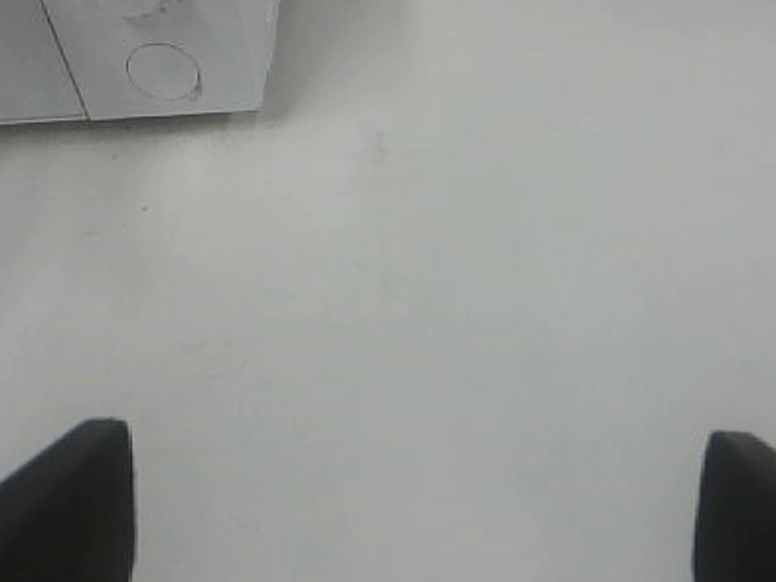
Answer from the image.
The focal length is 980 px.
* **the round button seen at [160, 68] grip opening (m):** 0.03
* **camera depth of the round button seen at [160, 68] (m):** 0.49
